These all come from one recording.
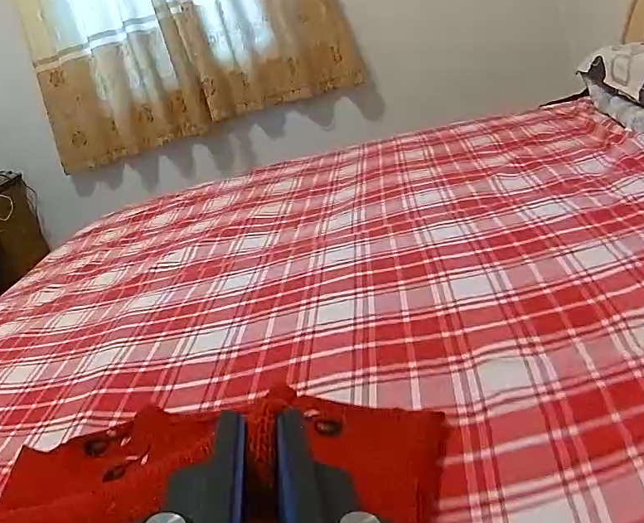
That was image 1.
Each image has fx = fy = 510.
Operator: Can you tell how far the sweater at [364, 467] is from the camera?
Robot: 0.36 meters
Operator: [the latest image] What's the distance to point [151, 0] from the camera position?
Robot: 1.92 meters
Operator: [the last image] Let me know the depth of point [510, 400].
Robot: 0.40 meters
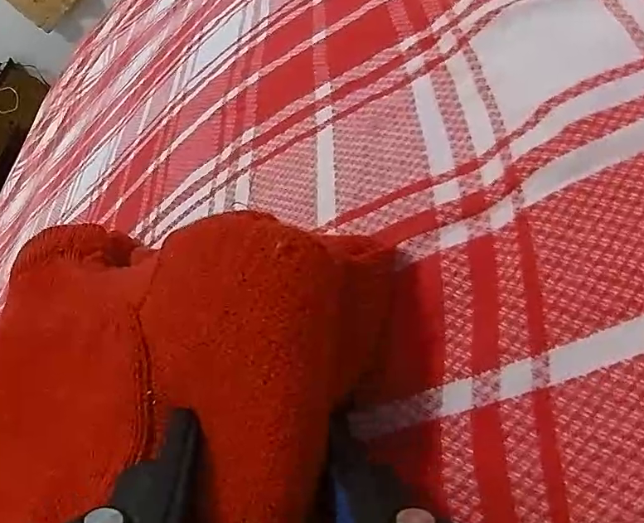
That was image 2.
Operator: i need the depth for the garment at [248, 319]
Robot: 0.11 meters
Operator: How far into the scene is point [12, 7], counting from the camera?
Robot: 1.81 meters
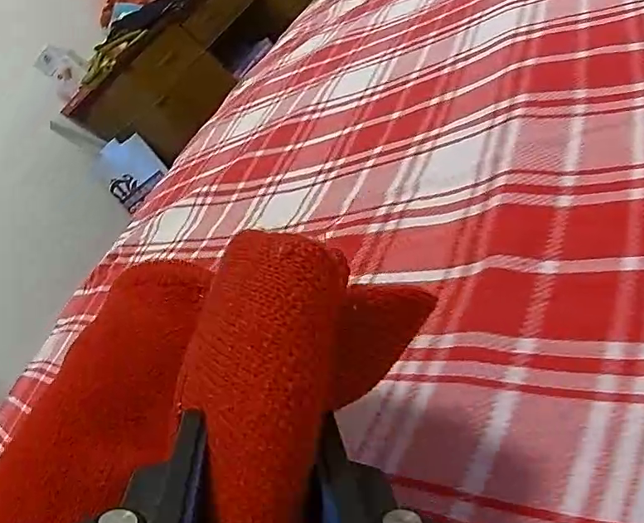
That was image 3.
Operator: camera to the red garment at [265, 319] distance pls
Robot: 0.11 meters
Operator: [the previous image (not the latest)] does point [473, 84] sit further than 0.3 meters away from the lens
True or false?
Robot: false
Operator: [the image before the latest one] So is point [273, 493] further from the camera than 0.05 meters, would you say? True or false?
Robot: true
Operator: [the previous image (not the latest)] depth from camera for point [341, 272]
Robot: 0.12 meters
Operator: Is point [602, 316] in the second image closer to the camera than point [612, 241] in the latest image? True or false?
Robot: true
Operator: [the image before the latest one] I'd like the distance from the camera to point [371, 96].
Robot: 0.17 meters
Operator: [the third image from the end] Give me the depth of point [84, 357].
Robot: 0.66 meters
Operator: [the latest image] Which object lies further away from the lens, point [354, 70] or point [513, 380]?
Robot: point [354, 70]
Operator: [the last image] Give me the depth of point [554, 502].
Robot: 0.14 meters
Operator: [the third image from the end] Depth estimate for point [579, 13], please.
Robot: 1.70 meters
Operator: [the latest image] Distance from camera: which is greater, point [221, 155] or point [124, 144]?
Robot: point [124, 144]
